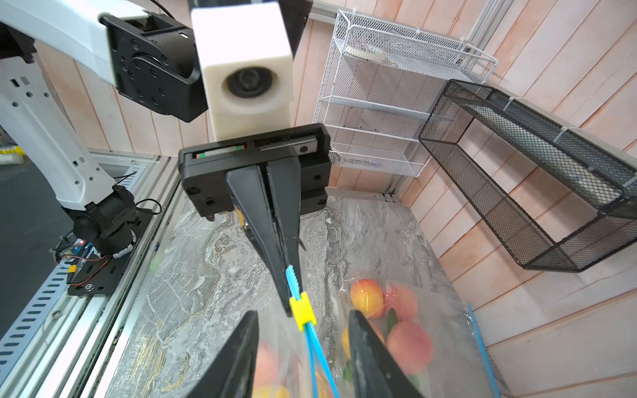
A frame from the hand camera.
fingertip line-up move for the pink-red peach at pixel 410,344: Right by 186 mm / down by 315 mm
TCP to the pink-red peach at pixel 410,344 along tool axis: 186 mm
